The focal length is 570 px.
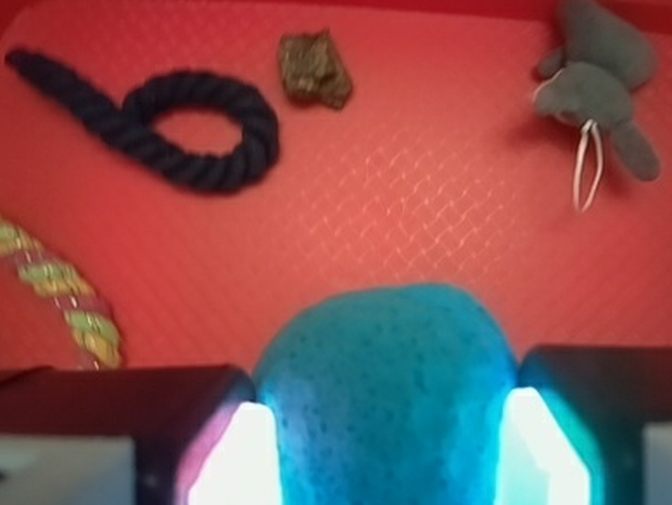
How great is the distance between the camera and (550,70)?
0.855ft

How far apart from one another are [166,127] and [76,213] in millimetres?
59

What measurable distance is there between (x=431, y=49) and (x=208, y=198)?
0.129m

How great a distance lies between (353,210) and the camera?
0.268 metres

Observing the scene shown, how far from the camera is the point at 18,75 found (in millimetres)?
274

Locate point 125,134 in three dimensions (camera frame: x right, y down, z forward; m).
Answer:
(-0.096, -0.053, 0.259)

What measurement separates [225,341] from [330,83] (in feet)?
0.420

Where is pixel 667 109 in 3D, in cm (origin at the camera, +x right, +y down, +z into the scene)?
(16.4, -6.9, 26.5)

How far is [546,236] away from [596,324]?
0.048 m

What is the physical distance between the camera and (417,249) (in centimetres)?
26.8

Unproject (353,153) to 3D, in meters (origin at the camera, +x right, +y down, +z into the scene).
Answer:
(0.008, -0.047, 0.268)

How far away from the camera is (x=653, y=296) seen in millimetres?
266

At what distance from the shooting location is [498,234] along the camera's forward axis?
26.8 cm

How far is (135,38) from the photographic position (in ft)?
0.886

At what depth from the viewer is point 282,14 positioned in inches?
10.61

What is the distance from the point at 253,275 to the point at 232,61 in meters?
0.103

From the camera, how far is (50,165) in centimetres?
27.1
